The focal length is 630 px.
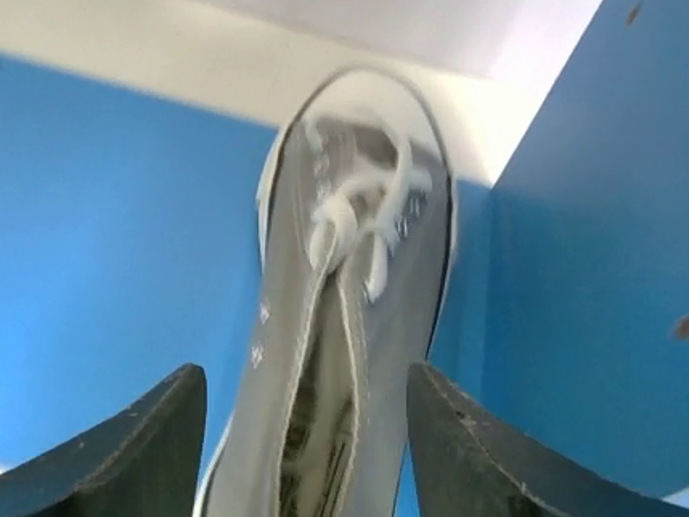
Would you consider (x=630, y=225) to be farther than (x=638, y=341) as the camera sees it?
Yes

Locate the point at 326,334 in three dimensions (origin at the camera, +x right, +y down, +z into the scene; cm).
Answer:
(-0.5, 2.3, 18.6)

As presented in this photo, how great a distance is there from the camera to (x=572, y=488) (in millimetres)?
79

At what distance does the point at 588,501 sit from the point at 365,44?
375 mm

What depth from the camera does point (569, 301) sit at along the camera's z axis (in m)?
0.203

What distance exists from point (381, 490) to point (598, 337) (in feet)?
0.246

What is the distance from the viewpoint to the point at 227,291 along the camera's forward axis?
10.58 inches

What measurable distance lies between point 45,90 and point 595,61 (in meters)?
0.257

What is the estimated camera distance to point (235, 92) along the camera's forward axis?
0.357 meters

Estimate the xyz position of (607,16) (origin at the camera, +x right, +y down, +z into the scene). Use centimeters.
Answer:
(9.8, -9.0, 24.2)

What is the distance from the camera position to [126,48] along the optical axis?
0.363 meters

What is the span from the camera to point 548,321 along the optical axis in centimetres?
21.6

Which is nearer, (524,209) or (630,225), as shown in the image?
(630,225)

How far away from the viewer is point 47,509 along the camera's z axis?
0.065 metres

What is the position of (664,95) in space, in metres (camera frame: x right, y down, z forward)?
(0.090, -0.046, 0.182)

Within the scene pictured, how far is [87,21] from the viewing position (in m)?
0.371

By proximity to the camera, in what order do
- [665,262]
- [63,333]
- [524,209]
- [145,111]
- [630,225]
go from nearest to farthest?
[665,262], [630,225], [63,333], [524,209], [145,111]

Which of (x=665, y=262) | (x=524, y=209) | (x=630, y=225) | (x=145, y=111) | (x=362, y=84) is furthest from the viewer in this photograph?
(x=145, y=111)

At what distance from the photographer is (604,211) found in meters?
0.197

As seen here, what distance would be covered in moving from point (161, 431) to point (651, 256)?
127mm

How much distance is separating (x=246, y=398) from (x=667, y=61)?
160 mm

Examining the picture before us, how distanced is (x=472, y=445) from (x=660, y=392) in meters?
0.071

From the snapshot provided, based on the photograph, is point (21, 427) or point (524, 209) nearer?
point (21, 427)
